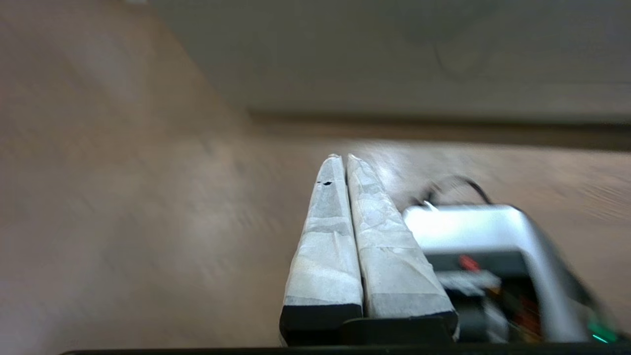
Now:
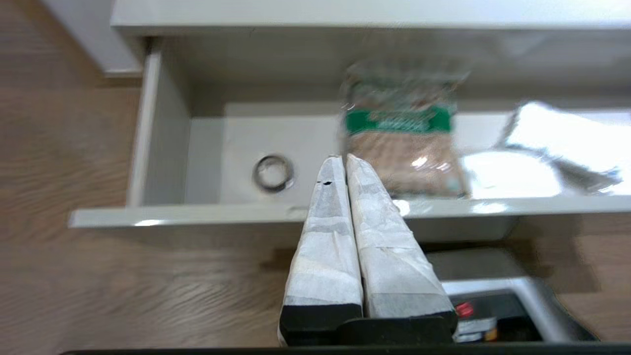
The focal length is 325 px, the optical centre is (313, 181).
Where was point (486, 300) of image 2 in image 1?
[492, 255]
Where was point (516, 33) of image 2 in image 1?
out of view
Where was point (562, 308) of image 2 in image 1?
[566, 267]
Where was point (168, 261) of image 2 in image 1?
[188, 188]
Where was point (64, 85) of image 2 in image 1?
out of view
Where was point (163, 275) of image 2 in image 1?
[184, 201]
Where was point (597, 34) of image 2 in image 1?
out of view
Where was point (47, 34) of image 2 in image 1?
out of view
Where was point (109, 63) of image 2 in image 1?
out of view
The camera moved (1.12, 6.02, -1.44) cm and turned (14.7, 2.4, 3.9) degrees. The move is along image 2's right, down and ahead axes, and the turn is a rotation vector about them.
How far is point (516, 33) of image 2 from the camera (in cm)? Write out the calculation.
Same point in image 1: out of view, so can't triangulate
Depth by eye ≈ 45.4 cm
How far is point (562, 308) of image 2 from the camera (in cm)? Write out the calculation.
Same point in image 1: (566, 267)
Lens distortion: small
Corrected for the turn = (566, 267) rotated by (-14.7, -2.4, -3.9) degrees = (577, 341)
Shift in y = 341 - 308 = 33 px
Pixels from centre = 341 - 181 = 160 px
Depth = (focal length * move down - pixels from centre * move ahead) / shift = (325 * 6.02 - 160 * (-1.44)) / 33 = (1956.5 - (-230.4)) / 33 = 2186.9 / 33 = 66.3 cm
